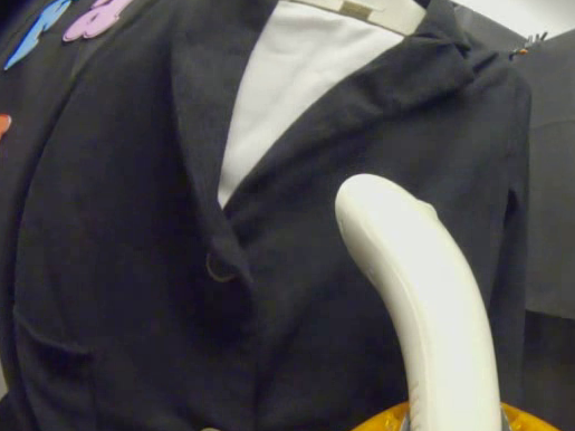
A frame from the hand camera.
Input: Can you tell if the white shirt located at (293,77) is closer to the camera than the black jacket located at (188,299)? (Y/N)
Output: N.
Input: How far away does the garment steamer located at (427,356) sit from the point where this was shot? Give it in mm.
Output: 98
Input: Tell me how far into the scene point (433,66) sits, measured from the camera. Give it in mm.
Output: 217
